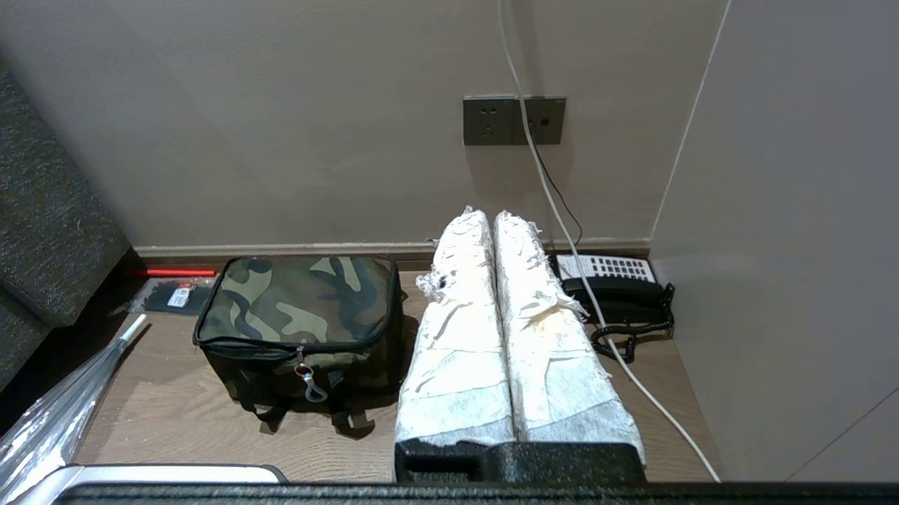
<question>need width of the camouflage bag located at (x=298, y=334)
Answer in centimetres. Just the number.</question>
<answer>32.6</answer>
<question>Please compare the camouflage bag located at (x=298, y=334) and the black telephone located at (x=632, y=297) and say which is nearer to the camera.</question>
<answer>camouflage bag</answer>
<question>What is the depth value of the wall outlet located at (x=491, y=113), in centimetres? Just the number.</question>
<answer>78.8</answer>
